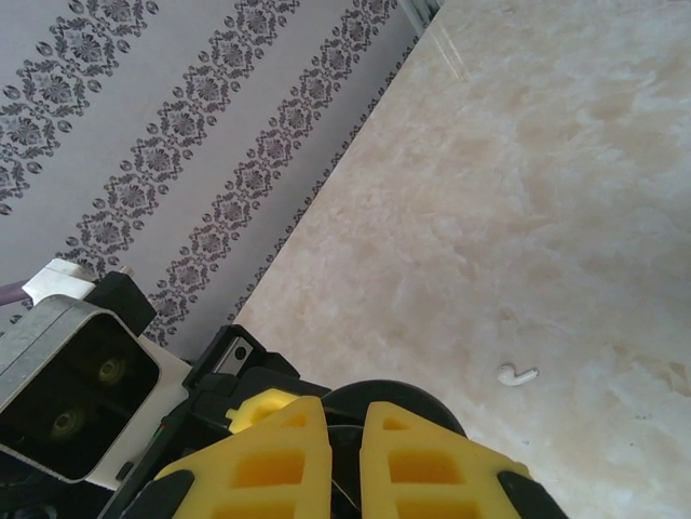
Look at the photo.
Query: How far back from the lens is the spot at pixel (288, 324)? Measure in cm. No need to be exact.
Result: around 57 centimeters
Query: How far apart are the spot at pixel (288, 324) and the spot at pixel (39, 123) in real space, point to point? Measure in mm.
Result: around 379 millimeters
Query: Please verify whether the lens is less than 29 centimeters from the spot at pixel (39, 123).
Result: no
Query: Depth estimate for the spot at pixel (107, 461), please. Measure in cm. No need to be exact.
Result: around 15 centimeters
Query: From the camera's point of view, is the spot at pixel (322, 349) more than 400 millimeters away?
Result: yes
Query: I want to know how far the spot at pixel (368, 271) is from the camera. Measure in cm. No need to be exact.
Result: around 53 centimeters
